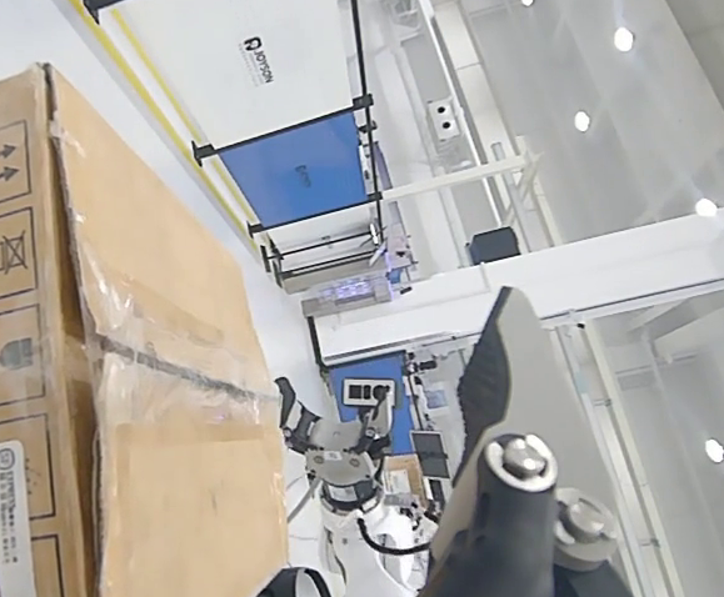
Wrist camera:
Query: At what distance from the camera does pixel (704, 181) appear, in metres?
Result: Approx. 6.64 meters
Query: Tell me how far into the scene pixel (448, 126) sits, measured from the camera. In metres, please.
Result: Approx. 7.56 meters
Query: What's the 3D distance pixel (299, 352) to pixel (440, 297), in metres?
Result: Approx. 1.82 meters
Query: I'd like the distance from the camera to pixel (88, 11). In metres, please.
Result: Approx. 2.26 meters
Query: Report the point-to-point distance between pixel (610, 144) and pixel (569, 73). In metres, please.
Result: Approx. 0.97 meters
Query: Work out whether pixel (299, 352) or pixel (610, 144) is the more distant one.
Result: Pixel (610, 144)
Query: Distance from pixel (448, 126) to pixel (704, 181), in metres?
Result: Approx. 2.62 meters
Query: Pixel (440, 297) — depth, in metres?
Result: Approx. 6.97 meters
